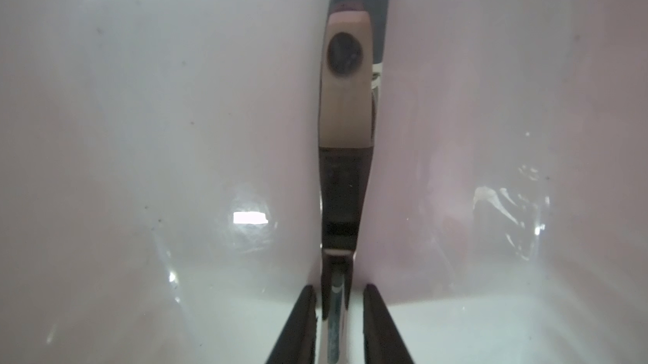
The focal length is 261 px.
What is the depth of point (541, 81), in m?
0.069
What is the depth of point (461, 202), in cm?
8.4
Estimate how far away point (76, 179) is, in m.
0.078
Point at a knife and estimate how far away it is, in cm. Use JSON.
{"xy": [344, 108], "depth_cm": 6.6}
